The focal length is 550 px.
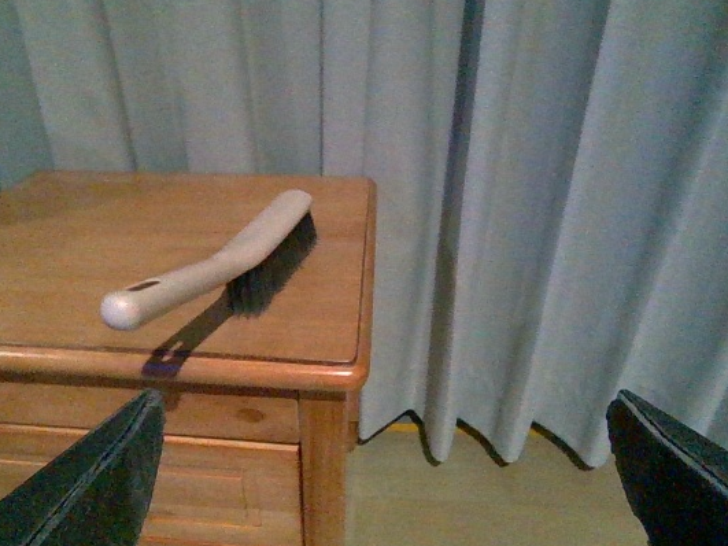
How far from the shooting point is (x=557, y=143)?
748 millimetres

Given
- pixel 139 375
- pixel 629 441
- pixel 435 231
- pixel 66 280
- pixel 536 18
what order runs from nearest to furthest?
pixel 629 441, pixel 139 375, pixel 66 280, pixel 536 18, pixel 435 231

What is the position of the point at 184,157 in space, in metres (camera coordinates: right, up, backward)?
(-0.260, 0.168, -0.782)

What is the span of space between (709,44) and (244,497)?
717mm

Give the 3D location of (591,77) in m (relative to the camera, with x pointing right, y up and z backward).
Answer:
(0.275, 0.237, -0.679)

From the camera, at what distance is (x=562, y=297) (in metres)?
0.85

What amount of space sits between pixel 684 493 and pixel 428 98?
68.4 cm

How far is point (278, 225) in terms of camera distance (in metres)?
0.47

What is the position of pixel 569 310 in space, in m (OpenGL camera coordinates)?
(0.327, -0.061, -0.884)

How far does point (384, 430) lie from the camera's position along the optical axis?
42.79 inches

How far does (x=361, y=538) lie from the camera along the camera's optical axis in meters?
0.88

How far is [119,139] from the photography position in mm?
752

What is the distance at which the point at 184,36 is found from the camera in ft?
2.24

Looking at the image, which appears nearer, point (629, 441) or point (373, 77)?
point (629, 441)

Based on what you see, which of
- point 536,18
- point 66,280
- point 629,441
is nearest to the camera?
point 629,441

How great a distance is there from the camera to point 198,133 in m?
0.75

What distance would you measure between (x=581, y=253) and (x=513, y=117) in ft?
0.77

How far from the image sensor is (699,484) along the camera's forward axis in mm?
80

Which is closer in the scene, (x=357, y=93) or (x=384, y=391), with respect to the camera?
(x=357, y=93)

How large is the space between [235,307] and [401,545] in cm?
60.3

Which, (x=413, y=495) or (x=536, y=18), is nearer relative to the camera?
(x=536, y=18)

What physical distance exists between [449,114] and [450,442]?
586mm

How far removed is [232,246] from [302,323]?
84 mm
